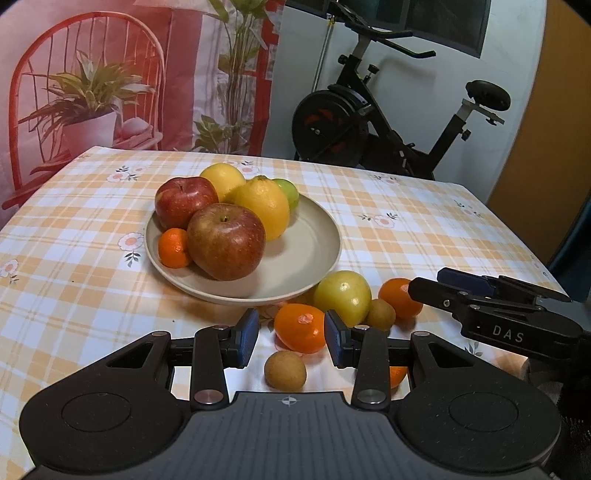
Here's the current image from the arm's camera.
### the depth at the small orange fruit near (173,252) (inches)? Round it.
9

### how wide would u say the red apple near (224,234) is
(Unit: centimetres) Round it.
6

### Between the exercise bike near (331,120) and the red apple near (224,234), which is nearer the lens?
red apple

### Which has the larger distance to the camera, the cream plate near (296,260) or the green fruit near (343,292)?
cream plate

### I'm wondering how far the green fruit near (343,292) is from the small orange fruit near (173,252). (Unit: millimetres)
143

